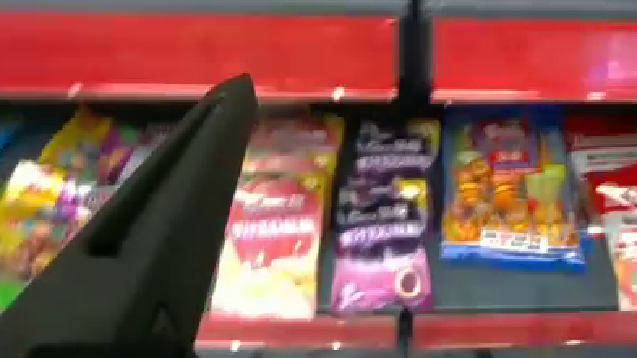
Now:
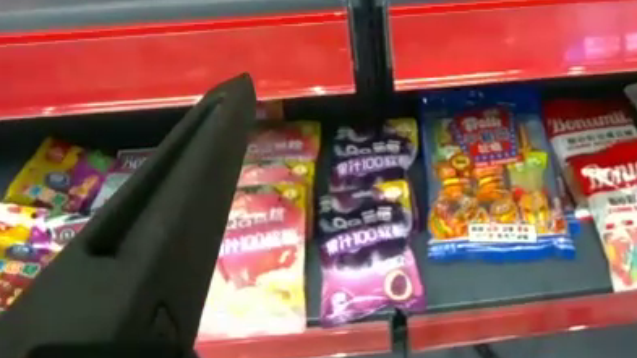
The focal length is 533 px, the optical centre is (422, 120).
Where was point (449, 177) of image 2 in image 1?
[467, 181]
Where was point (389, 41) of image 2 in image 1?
[432, 53]
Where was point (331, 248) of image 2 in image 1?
[345, 240]
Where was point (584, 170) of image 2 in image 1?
[600, 187]
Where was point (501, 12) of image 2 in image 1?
[539, 33]
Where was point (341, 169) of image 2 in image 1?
[361, 163]
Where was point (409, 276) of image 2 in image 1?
[419, 274]
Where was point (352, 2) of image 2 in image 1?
[401, 13]
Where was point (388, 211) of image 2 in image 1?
[404, 209]
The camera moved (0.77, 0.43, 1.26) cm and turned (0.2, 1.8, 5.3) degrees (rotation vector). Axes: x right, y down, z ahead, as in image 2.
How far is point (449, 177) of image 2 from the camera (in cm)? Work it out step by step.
Same point in image 1: (467, 181)
Lens distortion: small
With the camera's turn undone = (467, 181) rotated by (-0.2, -1.8, -5.3) degrees = (456, 179)
Disparity in x = 456 - 449 = 7 px, too small to triangulate
Estimated depth ≈ 63.1 cm
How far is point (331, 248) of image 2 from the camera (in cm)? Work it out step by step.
Same point in image 1: (345, 240)
Lens distortion: small
With the camera's turn undone = (345, 240) rotated by (-0.2, -1.8, -5.3) degrees = (339, 250)
Disparity in x = 339 - 331 = 8 px, too small to triangulate
Estimated depth ≈ 59.6 cm
